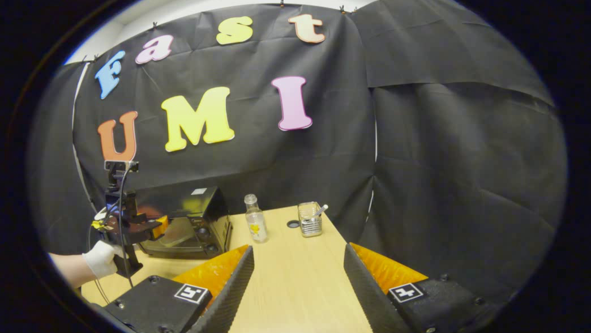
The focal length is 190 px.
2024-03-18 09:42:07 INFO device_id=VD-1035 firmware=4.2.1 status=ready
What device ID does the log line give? The device ID in the log line is VD-1035.
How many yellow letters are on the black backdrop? Two
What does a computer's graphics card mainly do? A graphics card mainly works out the images that are shown on the screen.
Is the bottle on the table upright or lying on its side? Upright
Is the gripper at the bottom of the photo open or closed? It's open
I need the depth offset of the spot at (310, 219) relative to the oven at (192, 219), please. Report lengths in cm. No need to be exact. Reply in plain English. The gap is 16 centimetres.
